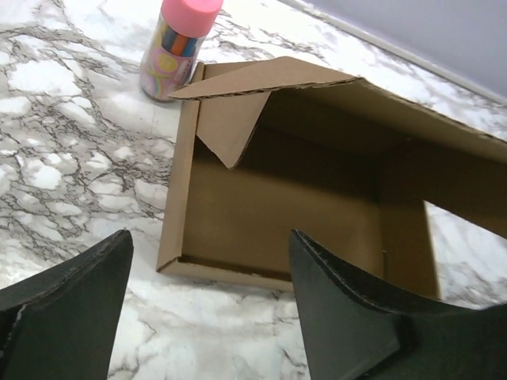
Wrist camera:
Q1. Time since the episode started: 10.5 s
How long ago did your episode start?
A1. 10.5 s ago.

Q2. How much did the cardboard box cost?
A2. The photo can't show its price.

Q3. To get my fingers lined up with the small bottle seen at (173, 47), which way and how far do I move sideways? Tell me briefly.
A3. 1.3 in left, roughly.

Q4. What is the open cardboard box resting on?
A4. A marble-patterned surface.

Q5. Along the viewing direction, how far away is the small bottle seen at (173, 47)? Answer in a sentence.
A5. It's about 11.1 in away.

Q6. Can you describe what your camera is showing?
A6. An open, empty-looking brown cardboard box sits on a white and grey marble-patterned surface beside a colourful container with a pink cap, with two dark gripper fingers in the foreground.

